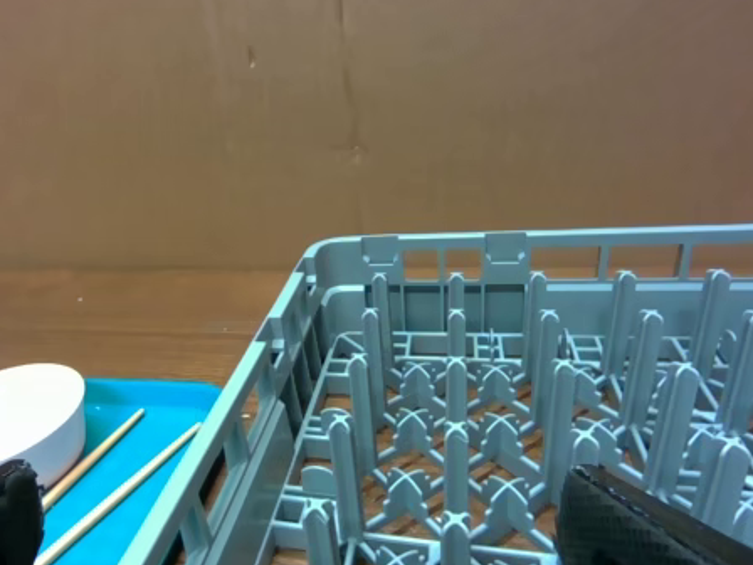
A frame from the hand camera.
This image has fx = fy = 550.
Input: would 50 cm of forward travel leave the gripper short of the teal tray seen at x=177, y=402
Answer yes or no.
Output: No
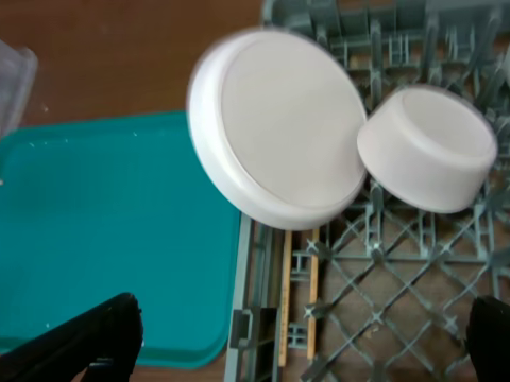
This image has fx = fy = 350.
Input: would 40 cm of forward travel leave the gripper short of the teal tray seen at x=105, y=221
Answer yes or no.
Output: No
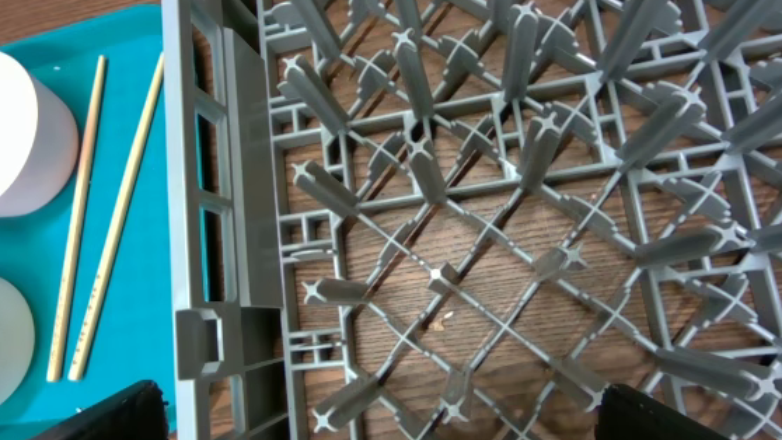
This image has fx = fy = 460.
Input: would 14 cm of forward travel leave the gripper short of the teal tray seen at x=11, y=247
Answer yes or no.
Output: Yes
